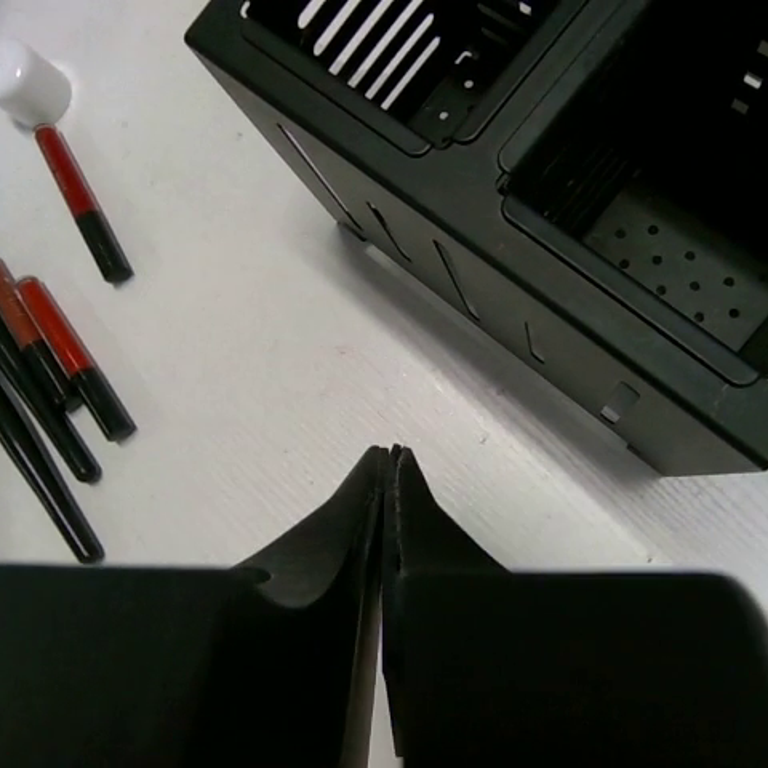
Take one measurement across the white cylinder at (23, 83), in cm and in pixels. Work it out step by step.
Actual size ≈ 3.4 cm
Opposite edges: (4, 109), (42, 58)
Size in pixels = √((42 - 4)² + (109 - 58)²) = 64 px
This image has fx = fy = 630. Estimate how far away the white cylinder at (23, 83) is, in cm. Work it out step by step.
Distance from the camera = focal length × actual size / size in pixels = 630 × 3.4 / 64 = 33.5 cm
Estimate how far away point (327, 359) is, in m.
0.289
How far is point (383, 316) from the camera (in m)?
0.286
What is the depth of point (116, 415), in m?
0.300
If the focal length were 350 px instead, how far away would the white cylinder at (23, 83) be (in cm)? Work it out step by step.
Distance from the camera = focal length × actual size / size in pixels = 350 × 3.4 / 64 = 18.6 cm
